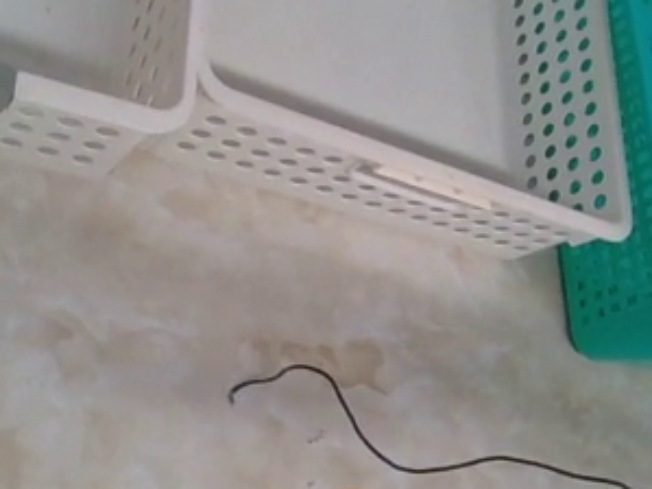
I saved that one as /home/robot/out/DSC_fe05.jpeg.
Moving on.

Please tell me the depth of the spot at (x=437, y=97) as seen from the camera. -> 524 mm
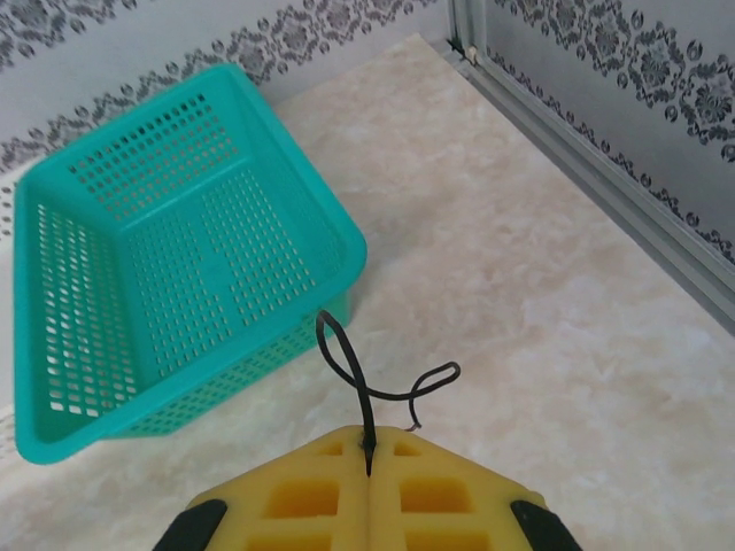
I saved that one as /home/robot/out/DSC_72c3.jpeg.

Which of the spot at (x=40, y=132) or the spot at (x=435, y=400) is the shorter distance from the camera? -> The spot at (x=435, y=400)
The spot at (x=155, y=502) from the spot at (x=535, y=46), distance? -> 589 mm
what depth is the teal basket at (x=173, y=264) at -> 485 mm
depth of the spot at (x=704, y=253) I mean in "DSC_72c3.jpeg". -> 365 mm
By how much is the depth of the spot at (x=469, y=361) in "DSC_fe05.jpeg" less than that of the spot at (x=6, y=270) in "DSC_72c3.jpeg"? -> 78 mm
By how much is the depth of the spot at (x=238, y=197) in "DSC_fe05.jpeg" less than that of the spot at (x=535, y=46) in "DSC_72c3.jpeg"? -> 85 mm
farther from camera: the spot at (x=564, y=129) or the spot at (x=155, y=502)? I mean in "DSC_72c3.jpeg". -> The spot at (x=564, y=129)
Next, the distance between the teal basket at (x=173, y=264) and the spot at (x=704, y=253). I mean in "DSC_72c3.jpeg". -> 498 mm
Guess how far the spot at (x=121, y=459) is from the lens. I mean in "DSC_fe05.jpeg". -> 350 mm
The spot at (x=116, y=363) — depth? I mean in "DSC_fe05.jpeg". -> 362 mm
